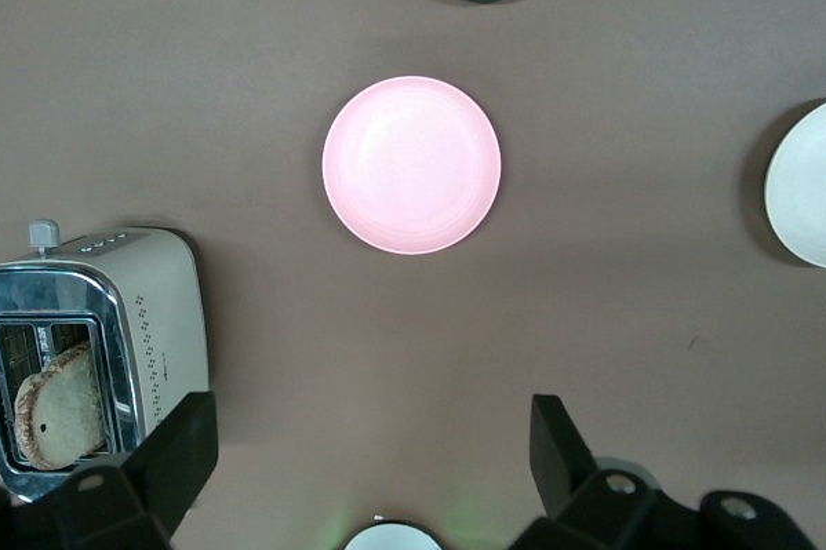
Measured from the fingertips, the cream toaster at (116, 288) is 16.4 inches away.
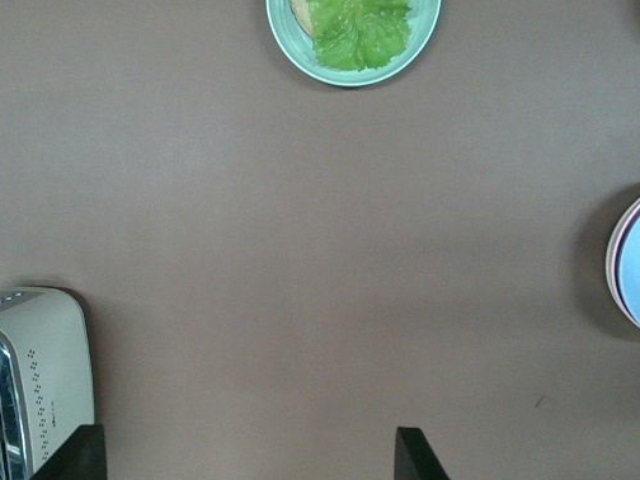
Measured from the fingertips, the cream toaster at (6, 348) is 16.7 inches away.
